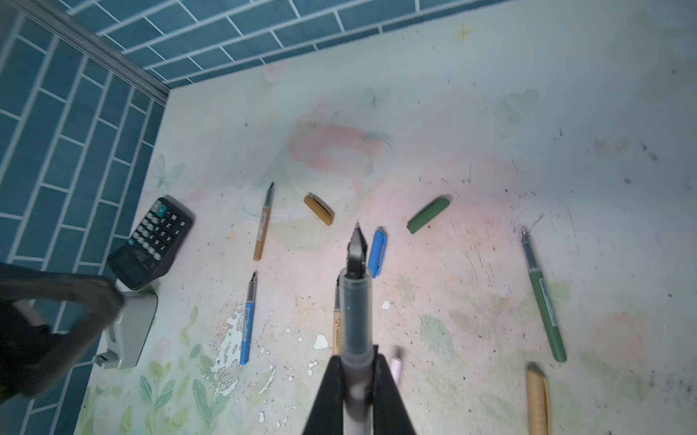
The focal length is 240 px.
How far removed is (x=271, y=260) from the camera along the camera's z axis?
0.38m

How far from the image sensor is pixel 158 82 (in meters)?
0.59

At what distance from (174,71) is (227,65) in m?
0.14

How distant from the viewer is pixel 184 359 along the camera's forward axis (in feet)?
1.30

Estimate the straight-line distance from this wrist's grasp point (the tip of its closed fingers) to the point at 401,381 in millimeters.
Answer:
226

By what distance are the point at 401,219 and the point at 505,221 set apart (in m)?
0.12

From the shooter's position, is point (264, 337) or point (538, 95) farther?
point (264, 337)

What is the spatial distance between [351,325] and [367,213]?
27.1cm

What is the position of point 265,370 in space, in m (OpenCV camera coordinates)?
(-0.125, 0.187, 0.343)

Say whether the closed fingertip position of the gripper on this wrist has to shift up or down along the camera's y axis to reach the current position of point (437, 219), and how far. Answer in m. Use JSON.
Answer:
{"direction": "up", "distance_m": 0.060}

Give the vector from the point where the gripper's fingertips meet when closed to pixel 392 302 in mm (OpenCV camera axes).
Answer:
(48, 36, 210)

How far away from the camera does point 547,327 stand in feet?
0.79

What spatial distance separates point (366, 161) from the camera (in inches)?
14.21

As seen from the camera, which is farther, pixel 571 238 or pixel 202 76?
pixel 202 76

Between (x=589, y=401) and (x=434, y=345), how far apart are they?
0.14 m

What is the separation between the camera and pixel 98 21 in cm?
45.8

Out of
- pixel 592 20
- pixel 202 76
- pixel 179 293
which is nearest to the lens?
pixel 592 20

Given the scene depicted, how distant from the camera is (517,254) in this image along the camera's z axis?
0.27 m

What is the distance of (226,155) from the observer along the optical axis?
470 mm

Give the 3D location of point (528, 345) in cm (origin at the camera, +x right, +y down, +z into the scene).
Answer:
(17.7, 11.1, 24.9)

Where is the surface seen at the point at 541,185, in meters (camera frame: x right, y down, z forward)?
(0.211, -0.046, 0.277)

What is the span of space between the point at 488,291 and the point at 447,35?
34.5 centimetres

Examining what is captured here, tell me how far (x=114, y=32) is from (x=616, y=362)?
0.89 meters

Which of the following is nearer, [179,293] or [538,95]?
[538,95]

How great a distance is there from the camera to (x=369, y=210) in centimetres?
34.2

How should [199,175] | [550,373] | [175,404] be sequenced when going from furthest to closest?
1. [199,175]
2. [175,404]
3. [550,373]

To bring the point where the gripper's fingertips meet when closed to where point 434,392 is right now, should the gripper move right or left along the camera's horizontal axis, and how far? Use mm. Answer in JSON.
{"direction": "right", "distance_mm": 88}
